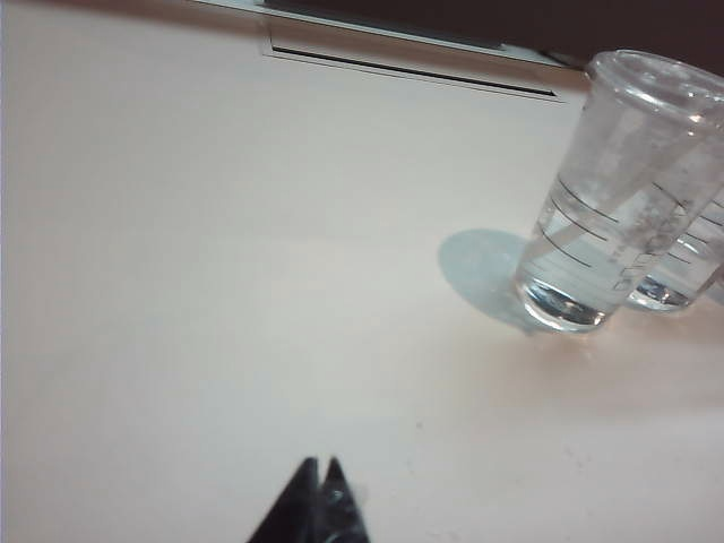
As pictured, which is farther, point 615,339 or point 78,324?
point 615,339

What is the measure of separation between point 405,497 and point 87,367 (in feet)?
0.50

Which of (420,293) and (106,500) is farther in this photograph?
(420,293)

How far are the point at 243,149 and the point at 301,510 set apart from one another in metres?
0.36

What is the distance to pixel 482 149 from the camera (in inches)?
19.94

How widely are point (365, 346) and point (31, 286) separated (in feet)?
0.56

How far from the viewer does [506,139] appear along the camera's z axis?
53.8 centimetres

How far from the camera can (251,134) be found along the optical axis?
1.394 feet

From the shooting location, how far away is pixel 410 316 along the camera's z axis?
0.30m

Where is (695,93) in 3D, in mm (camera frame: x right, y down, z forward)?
(142, -79, 226)

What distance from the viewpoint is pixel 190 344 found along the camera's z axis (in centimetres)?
25.2

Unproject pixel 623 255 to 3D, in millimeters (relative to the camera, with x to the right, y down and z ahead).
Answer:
(126, -9, 258)

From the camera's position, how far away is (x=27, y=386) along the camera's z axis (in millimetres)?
217

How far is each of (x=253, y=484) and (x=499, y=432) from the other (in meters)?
0.12

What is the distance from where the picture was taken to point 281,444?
223 mm

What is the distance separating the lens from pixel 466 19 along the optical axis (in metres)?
0.73

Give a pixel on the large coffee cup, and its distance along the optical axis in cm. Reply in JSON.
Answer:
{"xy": [611, 204], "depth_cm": 24.3}

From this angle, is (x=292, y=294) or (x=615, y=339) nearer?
(x=292, y=294)
